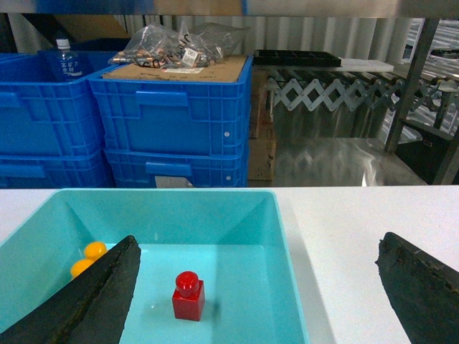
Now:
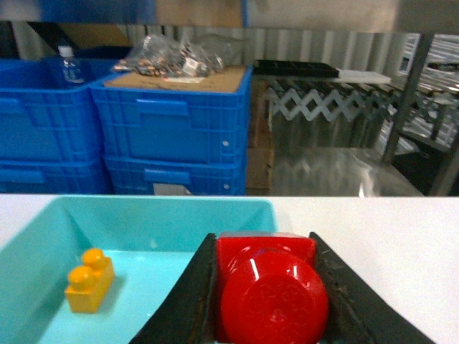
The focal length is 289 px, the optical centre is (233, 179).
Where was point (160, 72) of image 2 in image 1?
[159, 62]
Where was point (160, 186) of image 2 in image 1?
[161, 179]
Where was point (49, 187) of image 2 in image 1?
[51, 181]
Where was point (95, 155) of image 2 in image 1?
[95, 149]
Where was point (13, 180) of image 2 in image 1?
[14, 175]
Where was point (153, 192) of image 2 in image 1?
[154, 185]
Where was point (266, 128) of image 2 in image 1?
[267, 119]
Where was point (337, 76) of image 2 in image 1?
[339, 65]
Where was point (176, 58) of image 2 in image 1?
[175, 48]
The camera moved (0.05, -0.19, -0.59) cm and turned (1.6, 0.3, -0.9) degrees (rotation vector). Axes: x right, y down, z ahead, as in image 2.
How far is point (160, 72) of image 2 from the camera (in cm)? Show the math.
Match in image 1: (159, 62)
Lens distortion: small
Without the rotation = (159, 62) rotated by (-1.6, -0.3, 0.9) degrees = (160, 70)
Shift in y = 70 - 72 = -2 px, too small to triangulate
Depth by eye: about 76.1 cm
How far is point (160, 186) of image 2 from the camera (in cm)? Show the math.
Match in image 1: (161, 179)
Lens distortion: small
Without the rotation = (161, 179) rotated by (-1.6, -0.3, 0.9) degrees = (159, 186)
Shift in x = 159 - 160 = -1 px, too small to triangulate
Depth by eye: about 68.3 cm
